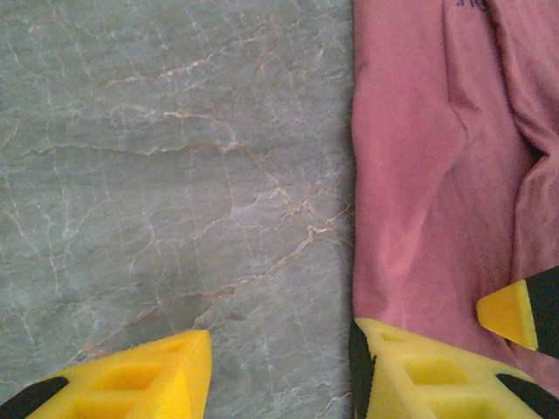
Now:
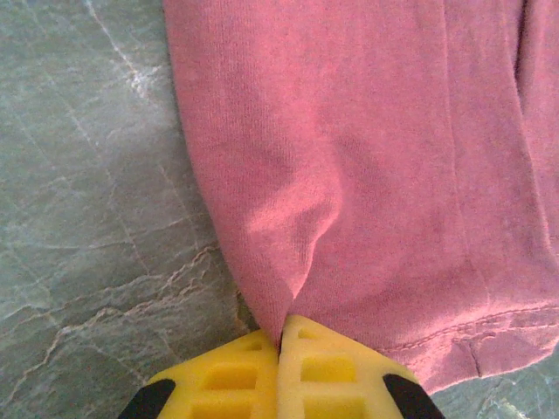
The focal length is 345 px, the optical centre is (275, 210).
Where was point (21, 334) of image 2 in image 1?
[319, 396]
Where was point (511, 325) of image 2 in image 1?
out of view
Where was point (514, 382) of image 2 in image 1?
out of view
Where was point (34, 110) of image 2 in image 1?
[341, 300]
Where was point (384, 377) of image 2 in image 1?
on the gripper
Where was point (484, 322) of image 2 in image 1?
out of view
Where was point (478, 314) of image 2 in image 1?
out of view
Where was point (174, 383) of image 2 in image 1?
on the gripper
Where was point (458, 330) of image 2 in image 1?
out of view
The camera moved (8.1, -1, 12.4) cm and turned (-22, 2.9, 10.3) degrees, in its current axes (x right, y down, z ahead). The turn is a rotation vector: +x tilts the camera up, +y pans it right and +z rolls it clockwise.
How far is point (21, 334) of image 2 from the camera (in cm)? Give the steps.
In image 1: (319, 396)
Lens distortion: small
Without the rotation = (319, 396) rotated by (22, -2.9, -10.3) degrees = (315, 241)
Disparity in x = 315 - 21 = 294 px
Pixels from centre = 315 - 275 = 40 px
Depth = (focal length · move right - pixels from centre · move ahead) / disparity = (345 · 8.1 - 40 · 12.4) / 294 = (2794.5 - 496) / 294 = 2298.5 / 294 = 7.8 cm
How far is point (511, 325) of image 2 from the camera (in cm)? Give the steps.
In image 1: out of view, so can't triangulate
Estimated depth ≈ 11.8 cm
